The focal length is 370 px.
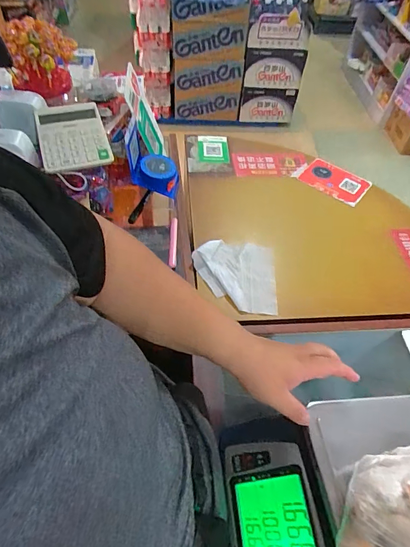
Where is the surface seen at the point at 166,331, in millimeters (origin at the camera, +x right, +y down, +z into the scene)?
(-45, 69, 440)

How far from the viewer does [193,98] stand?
90.24 inches

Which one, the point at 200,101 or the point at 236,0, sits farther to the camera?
the point at 200,101

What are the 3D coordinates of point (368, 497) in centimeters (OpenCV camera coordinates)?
(16.0, 21.9, 36.3)

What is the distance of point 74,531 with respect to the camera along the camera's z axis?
0.226 metres

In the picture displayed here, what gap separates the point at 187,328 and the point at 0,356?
0.243 m

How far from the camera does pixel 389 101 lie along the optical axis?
2.405m

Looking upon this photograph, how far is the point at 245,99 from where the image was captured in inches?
91.42

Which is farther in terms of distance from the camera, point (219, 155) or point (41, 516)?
point (219, 155)

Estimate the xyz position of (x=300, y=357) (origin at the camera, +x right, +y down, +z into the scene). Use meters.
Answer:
(0.115, 0.101, 0.446)

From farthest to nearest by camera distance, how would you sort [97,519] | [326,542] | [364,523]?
[326,542]
[364,523]
[97,519]

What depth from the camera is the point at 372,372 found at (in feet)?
2.507

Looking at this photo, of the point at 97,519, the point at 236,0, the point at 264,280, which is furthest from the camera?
the point at 236,0

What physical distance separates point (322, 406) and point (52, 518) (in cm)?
36.1

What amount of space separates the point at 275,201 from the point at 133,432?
0.733 m

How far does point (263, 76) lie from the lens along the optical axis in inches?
87.99

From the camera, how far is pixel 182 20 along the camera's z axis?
75.64 inches

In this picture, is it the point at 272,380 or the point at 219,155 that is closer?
the point at 272,380

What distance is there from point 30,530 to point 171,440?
16.0 cm

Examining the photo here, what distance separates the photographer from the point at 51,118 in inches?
27.67

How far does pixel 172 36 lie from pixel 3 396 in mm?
2231

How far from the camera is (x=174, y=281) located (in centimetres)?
43.5

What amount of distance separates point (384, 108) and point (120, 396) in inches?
107.65
